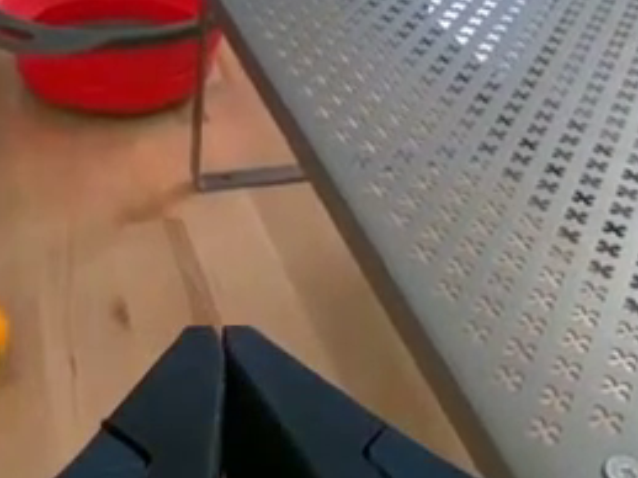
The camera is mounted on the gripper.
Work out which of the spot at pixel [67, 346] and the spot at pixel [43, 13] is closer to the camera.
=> Weighing the spot at pixel [67, 346] against the spot at pixel [43, 13] for camera distance, the nearer is the spot at pixel [67, 346].
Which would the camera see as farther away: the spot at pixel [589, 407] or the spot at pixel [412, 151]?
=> Of the spot at pixel [589, 407] and the spot at pixel [412, 151], the camera is farther from the spot at pixel [412, 151].
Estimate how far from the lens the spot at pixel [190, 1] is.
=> From where the picture was taken, the spot at pixel [190, 1] is about 58.7 centimetres away.
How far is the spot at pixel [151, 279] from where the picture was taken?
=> The camera sees the spot at pixel [151, 279] at a depth of 41.4 centimetres.
